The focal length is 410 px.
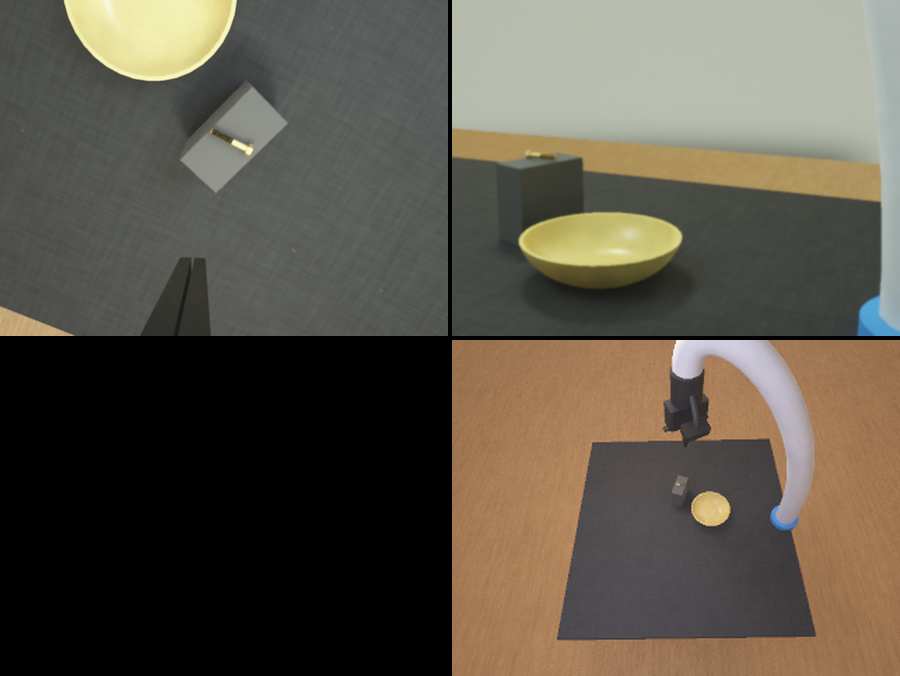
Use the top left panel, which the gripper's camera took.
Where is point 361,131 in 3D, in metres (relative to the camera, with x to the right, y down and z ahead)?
(0.125, -0.032, 0.372)

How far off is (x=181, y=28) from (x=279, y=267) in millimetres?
241

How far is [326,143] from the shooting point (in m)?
0.374

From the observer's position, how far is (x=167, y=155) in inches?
14.82

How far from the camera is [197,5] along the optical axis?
1.113ft

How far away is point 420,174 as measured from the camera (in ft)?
1.254

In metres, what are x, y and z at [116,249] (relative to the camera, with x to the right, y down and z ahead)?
(-0.105, 0.080, 0.401)

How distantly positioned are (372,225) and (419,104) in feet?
0.393

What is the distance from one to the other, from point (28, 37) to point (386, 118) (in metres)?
0.318

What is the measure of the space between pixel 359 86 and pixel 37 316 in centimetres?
38.6

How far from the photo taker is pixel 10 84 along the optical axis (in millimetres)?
359

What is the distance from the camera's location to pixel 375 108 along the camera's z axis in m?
0.366

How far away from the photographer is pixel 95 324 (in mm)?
423

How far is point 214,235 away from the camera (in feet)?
1.304

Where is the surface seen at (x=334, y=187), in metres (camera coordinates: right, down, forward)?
(0.104, 0.019, 0.385)

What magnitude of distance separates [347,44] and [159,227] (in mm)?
237

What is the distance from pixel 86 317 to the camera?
0.421m
